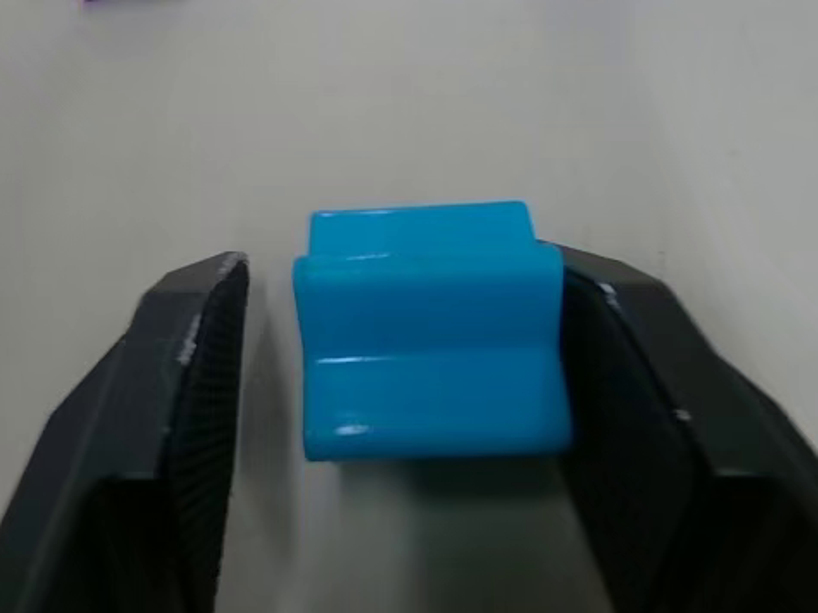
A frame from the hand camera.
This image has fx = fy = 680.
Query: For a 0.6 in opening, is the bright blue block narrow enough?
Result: No.
